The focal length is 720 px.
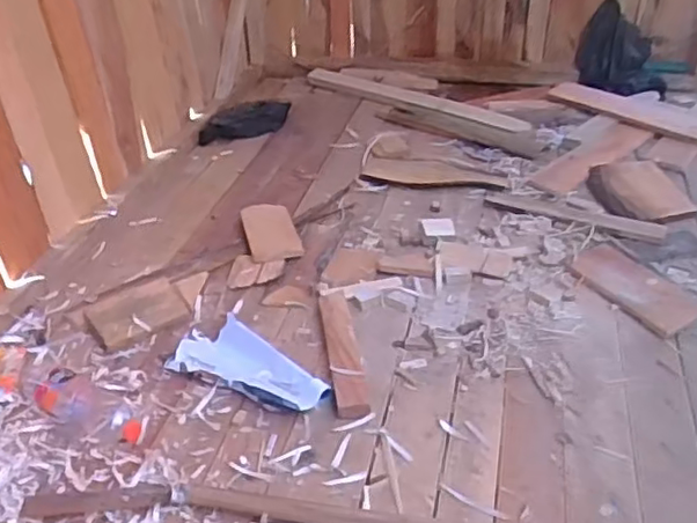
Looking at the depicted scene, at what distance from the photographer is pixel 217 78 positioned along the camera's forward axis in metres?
2.08

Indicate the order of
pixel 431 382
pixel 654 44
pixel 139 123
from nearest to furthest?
pixel 431 382
pixel 139 123
pixel 654 44

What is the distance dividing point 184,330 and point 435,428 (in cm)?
46.3

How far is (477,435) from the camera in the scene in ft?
3.33

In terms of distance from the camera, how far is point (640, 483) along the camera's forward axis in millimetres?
947

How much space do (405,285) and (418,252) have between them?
11.8 cm

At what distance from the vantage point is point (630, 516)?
2.959ft

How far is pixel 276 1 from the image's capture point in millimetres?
2327

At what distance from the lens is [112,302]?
1.22 meters

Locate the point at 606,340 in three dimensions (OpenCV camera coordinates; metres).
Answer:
(0.419, 0.129, 1.177)

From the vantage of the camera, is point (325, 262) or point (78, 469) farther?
point (325, 262)

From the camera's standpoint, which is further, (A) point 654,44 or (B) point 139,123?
(A) point 654,44

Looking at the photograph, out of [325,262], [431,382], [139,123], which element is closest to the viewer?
[431,382]

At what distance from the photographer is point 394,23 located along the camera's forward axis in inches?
88.25

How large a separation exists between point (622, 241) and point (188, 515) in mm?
942

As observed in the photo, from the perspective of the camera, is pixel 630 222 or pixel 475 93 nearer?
pixel 630 222

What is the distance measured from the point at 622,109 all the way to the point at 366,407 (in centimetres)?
124.4

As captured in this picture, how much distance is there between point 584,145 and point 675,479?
0.99m

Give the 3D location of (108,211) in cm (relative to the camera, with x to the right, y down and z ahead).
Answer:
(-50.1, -10.5, 150.8)

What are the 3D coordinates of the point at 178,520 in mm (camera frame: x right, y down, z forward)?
(-211, 322, 900)

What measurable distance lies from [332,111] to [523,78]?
1.872 ft

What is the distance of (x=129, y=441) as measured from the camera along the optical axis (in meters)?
1.00

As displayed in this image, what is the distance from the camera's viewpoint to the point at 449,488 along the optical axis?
3.102 ft
